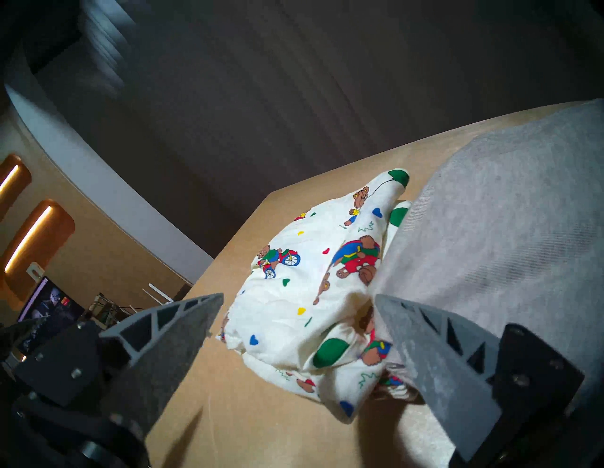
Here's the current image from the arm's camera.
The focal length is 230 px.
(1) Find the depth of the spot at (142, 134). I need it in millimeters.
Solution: approx. 1787 millimeters
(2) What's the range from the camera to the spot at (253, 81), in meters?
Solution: approx. 1.002 meters
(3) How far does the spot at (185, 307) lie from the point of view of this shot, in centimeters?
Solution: approx. 8.5 centimeters
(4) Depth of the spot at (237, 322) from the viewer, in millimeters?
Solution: approx. 211 millimeters
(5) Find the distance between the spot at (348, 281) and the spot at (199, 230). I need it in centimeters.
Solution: approx. 217.6 centimeters
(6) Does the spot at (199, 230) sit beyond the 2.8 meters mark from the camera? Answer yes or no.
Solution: no
